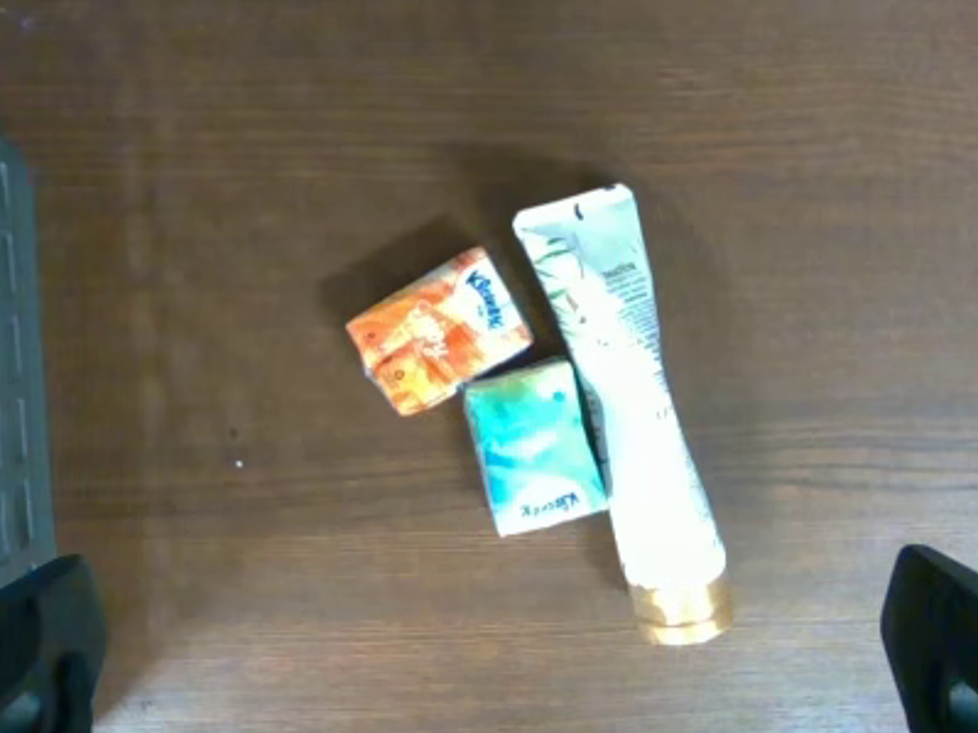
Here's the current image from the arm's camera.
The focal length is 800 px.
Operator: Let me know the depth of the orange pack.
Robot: 373 mm
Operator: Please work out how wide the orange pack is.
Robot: 53 mm
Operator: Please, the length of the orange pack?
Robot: 76 mm
